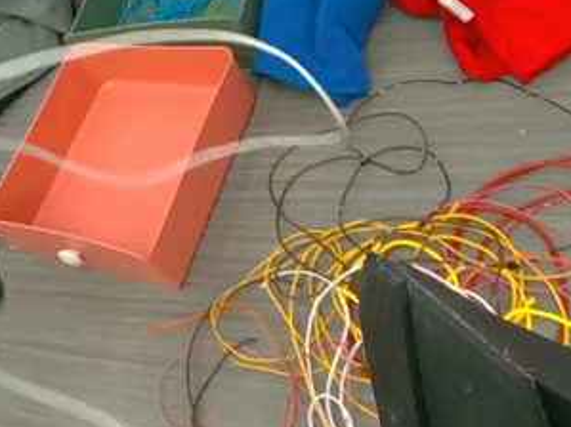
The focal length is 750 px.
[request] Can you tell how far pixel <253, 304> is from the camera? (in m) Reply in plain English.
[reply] It's about 0.563 m away.
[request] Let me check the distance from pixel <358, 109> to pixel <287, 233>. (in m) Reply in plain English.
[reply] That's roughly 0.119 m.
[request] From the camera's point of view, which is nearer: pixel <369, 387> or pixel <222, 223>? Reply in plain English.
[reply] The nearer one is pixel <369, 387>.
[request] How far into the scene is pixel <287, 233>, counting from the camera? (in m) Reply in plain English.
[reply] The depth is 0.583 m.
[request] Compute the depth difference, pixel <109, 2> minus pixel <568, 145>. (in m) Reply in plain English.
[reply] 0.208 m more distance.
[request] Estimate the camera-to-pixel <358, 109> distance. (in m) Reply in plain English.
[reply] Approximately 0.616 m.
